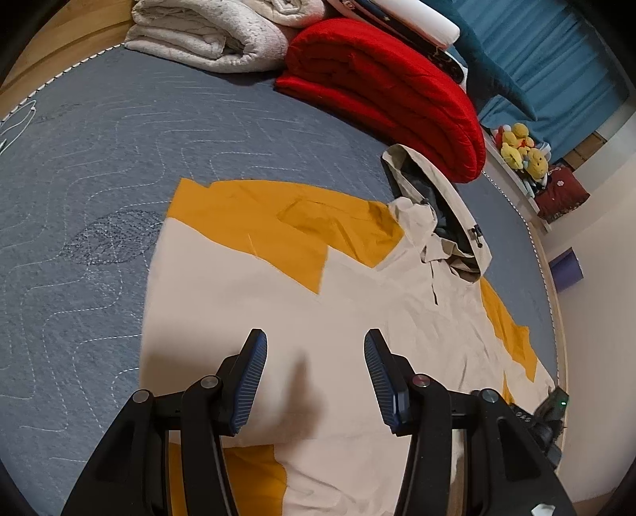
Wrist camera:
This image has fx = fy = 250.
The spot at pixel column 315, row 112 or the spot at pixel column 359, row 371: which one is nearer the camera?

spot at pixel column 359, row 371

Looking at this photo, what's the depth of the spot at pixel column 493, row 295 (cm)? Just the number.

43.3

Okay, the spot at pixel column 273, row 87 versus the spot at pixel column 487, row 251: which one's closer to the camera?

spot at pixel column 487, row 251

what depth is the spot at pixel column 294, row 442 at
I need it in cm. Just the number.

17.7

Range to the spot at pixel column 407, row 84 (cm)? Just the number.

37.3

